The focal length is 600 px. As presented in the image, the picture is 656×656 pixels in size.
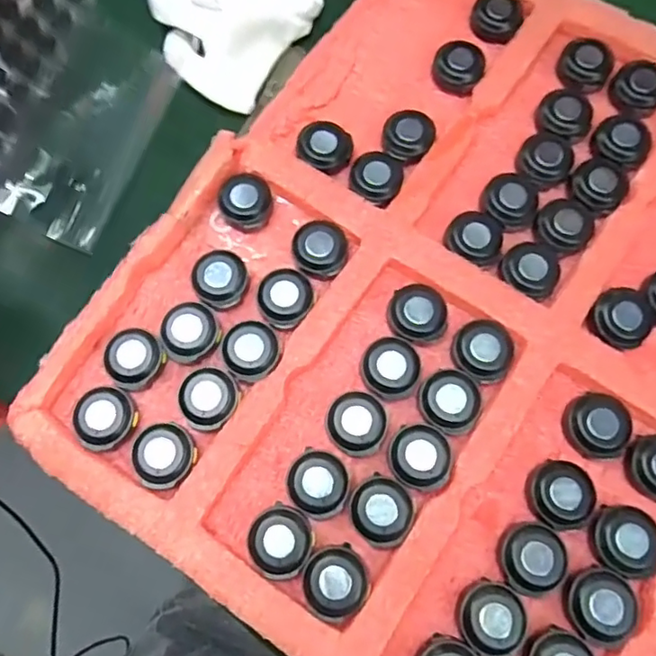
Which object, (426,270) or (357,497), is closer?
(357,497)

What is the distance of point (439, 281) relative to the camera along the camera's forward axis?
304 millimetres

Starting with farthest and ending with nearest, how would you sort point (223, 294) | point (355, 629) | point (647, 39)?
point (647, 39) → point (223, 294) → point (355, 629)

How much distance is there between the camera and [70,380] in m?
0.30

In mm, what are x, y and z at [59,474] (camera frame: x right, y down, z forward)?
(-126, 69, 278)

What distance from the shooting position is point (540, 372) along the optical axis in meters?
0.29

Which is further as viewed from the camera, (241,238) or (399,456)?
(241,238)

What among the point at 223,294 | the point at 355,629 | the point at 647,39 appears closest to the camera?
the point at 355,629

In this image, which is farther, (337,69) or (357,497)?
(337,69)

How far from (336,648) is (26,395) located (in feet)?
0.61

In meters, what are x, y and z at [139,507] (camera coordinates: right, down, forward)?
(-0.087, 0.083, 0.272)

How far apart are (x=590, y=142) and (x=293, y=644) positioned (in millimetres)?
296

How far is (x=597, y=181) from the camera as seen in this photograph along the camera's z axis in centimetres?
31.5

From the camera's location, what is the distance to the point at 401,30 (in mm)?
356

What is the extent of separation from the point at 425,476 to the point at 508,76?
0.23 meters

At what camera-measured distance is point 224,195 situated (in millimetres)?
315

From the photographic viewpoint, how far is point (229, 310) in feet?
1.01

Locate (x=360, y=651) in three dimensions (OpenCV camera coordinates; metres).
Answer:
(0.014, 0.138, 0.254)

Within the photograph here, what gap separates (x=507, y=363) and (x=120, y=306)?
7.76 inches

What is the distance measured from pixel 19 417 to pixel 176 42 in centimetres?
24.1

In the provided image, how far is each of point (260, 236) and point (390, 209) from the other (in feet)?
0.23

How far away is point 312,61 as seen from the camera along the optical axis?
0.35 metres

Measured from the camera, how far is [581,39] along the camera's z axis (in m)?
0.35
